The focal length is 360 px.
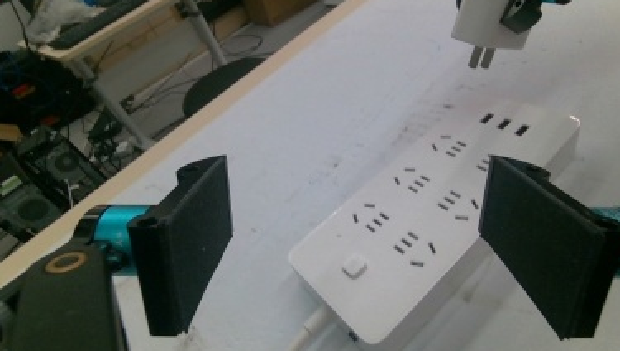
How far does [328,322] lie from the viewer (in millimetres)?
219

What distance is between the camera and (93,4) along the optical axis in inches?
56.78

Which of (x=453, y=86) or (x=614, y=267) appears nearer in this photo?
(x=614, y=267)

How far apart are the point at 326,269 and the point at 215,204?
14.4cm

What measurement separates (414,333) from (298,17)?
249.4 centimetres

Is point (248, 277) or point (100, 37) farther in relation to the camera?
point (100, 37)

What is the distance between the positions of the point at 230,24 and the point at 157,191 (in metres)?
2.430

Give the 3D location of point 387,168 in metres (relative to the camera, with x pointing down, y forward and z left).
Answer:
(-0.006, 0.268, -0.059)

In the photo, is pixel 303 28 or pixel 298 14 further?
pixel 298 14

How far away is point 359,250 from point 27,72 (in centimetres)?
241.1

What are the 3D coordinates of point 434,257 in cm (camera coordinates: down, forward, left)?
(4.8, 20.7, -7.3)

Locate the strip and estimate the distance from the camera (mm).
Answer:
(437, 216), 226 mm

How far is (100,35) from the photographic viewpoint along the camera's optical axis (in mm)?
1160

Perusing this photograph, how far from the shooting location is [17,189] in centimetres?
120.9

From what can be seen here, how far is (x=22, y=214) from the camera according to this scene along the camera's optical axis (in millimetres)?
1215

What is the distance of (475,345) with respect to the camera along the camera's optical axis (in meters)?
0.195

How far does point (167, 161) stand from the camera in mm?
428

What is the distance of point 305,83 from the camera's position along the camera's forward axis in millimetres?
456
